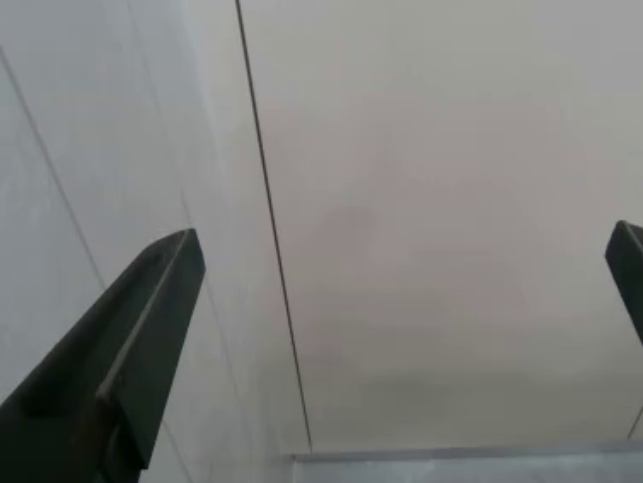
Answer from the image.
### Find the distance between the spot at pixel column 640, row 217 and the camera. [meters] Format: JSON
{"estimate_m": 0.467}

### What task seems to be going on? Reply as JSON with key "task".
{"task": "unclear; the open gripper is facing pale panels and holding nothing"}

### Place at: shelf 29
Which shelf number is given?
The shelf number given is 29.

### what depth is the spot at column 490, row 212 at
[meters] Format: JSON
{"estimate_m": 0.467}

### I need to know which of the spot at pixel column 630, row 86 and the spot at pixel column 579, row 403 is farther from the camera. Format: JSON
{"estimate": "spot at pixel column 579, row 403"}

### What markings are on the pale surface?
It has thin, straight dark lines running across it.

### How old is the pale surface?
Can't tell from the photo.

